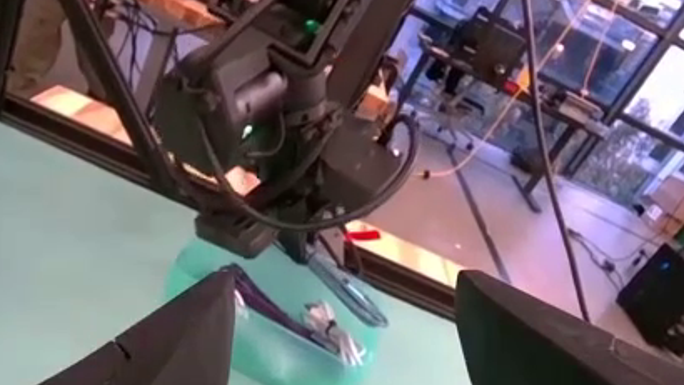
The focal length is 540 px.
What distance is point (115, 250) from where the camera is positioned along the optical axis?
1.618 feet

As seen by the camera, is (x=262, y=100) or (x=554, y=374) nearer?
(x=554, y=374)

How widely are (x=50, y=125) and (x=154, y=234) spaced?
19.7 cm

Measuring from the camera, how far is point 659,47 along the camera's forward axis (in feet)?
13.466

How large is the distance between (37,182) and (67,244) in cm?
9.5

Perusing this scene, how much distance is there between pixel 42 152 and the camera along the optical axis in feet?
1.843

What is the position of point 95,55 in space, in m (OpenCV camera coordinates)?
(-0.251, -0.140, 0.538)

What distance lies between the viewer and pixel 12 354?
358mm

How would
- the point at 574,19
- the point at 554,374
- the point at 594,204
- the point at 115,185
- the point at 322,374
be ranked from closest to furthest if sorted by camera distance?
the point at 554,374 → the point at 322,374 → the point at 115,185 → the point at 574,19 → the point at 594,204

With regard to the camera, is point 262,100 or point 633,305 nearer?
point 262,100

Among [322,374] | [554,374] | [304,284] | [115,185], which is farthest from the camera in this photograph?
[115,185]

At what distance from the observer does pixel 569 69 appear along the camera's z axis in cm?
416.4

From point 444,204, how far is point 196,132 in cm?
309.8

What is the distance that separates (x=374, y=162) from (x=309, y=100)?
6.4 cm

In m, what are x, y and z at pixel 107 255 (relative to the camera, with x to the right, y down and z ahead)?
(-0.216, 0.058, 0.483)

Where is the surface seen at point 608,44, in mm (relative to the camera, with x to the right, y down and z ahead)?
(1946, -1090, 4107)

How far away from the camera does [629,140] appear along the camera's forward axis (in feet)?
14.521

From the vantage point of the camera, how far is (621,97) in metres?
4.233

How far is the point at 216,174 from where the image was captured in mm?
302

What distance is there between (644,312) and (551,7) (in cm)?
221.2

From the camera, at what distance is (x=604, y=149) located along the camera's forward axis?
4.462 metres

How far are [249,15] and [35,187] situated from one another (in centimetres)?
34.8

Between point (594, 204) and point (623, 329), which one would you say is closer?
point (623, 329)
